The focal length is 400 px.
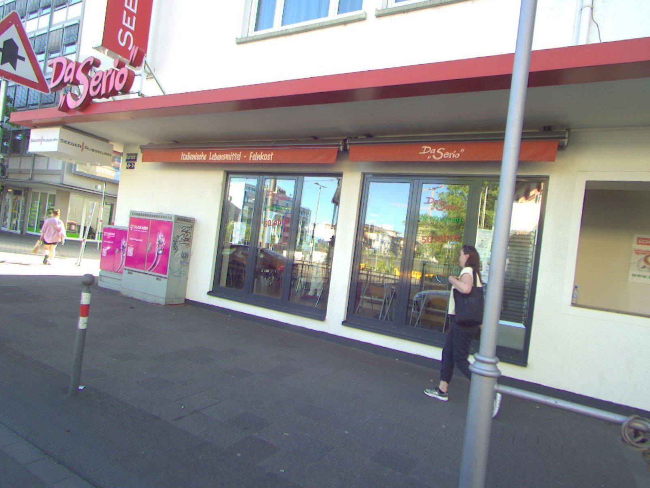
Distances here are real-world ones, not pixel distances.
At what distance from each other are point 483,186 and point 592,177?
1274 mm

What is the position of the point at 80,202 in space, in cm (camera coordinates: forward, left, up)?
(2907, 1765, 285)

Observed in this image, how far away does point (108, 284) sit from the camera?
29.5 ft

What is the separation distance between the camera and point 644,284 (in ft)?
20.3

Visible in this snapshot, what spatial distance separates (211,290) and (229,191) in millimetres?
1913

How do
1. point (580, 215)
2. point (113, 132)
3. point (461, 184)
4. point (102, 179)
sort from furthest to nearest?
point (102, 179)
point (113, 132)
point (461, 184)
point (580, 215)

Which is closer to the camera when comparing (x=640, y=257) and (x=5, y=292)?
(x=640, y=257)

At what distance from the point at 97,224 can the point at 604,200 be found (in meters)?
28.0

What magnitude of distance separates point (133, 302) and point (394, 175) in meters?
5.56

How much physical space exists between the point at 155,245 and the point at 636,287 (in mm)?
8481

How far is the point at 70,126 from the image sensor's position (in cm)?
857

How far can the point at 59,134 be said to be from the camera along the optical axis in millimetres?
8558

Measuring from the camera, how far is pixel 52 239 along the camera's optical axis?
40.8ft

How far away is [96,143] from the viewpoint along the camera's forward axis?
9257 mm

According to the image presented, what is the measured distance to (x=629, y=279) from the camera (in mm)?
6267

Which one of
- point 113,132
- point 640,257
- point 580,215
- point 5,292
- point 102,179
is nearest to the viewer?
point 580,215

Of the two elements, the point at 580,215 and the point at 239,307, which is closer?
the point at 580,215

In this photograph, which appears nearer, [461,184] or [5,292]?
[461,184]

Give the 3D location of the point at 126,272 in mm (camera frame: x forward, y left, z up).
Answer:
(8406, 4163, -581)

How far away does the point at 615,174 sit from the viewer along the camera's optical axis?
15.8 ft

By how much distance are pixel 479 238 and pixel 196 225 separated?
5.47 metres

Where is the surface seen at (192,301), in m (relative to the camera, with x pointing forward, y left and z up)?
(8.11, 2.69, -1.13)

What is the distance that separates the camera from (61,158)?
9.13 meters
